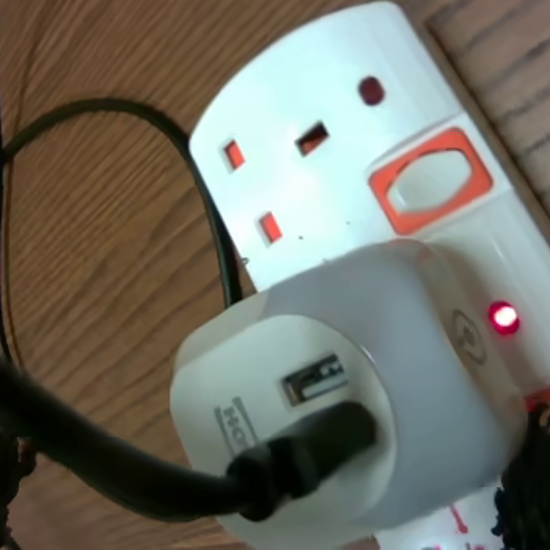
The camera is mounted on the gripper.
Give me the fingertip distance to the socket seen at <396, 79>.
A. 0.051 m
B. 0.081 m
B.
The gripper needs to line up with the charger seen at <310, 445>; what side-to-side move does that take?
0.006 m to the right
What distance lies between the adapter seen at <396, 346> and the tips of the gripper?
A. 0.034 m
B. 0.063 m
A.
